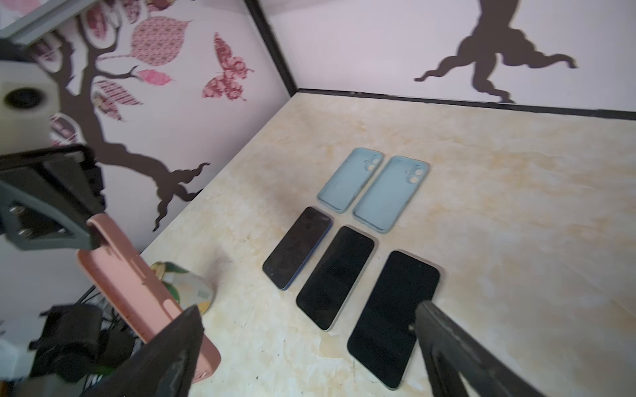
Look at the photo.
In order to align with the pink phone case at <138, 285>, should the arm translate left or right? The pink phone case at <138, 285>? left.
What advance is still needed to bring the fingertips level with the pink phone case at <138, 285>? 0.062 metres or so.
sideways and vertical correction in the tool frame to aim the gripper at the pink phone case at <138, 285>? The gripper should go 0.130 metres left and 0.053 metres down.
